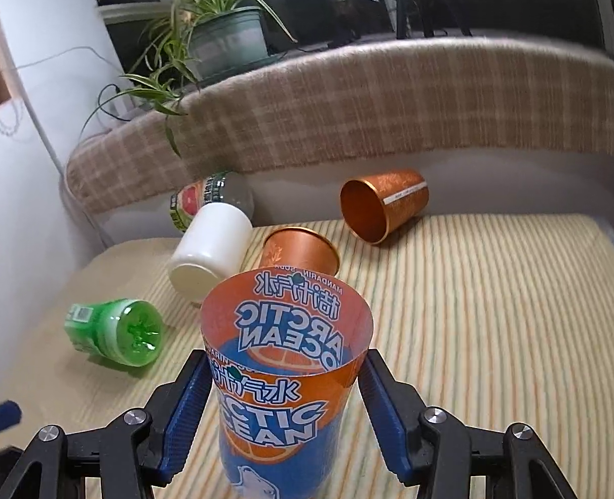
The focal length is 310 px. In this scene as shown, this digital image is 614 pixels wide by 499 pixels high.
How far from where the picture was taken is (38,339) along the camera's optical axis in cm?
34.6

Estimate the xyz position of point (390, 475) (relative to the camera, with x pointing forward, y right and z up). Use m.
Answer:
(0.148, 0.054, -0.135)

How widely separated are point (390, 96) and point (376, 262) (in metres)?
0.185

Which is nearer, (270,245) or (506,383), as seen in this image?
(506,383)

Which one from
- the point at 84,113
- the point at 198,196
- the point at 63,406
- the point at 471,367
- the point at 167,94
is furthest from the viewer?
the point at 84,113

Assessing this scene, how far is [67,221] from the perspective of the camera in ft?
1.654

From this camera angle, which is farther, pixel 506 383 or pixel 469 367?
pixel 469 367

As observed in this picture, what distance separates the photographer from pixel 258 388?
0.279 feet

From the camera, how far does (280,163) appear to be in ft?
1.307

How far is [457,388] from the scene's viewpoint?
0.183m

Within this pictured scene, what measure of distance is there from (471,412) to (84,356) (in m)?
0.404

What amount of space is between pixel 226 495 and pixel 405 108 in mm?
395

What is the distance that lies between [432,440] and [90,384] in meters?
0.341

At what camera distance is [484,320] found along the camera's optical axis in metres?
0.218

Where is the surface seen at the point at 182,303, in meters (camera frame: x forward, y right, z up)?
(0.328, -0.140, -0.059)

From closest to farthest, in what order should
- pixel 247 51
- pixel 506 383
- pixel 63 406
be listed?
pixel 506 383, pixel 63 406, pixel 247 51

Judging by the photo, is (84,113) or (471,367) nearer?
(471,367)

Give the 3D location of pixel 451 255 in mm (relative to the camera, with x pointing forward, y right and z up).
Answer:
(287, 144, -4)

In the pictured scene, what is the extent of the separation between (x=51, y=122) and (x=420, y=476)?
0.747 m

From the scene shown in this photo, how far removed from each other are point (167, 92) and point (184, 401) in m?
0.355

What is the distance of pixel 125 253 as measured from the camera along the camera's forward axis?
47.4 centimetres

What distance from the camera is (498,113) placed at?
283 millimetres

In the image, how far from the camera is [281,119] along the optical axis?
1.169 ft
